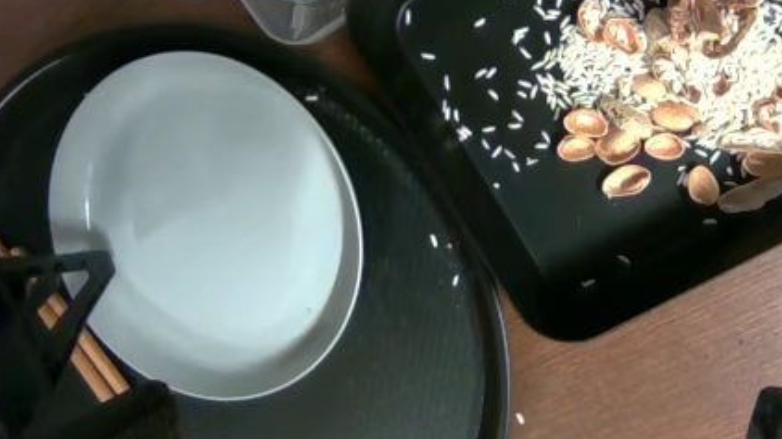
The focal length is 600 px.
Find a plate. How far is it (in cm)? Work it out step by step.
Pixel: (199, 180)
Edges: (130, 63), (284, 386)
Size in the image = sqrt((284 - 130)^2 + (386 - 63)^2) = 358 px
Physical size ≈ 18.8 cm
Depth = focal length * physical size / size in the image = 600 * 18.8 / 358 = 31.5 cm
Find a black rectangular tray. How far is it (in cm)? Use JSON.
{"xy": [558, 236], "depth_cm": 29.6}
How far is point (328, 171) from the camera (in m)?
0.31
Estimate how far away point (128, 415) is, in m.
0.08
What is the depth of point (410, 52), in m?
0.30
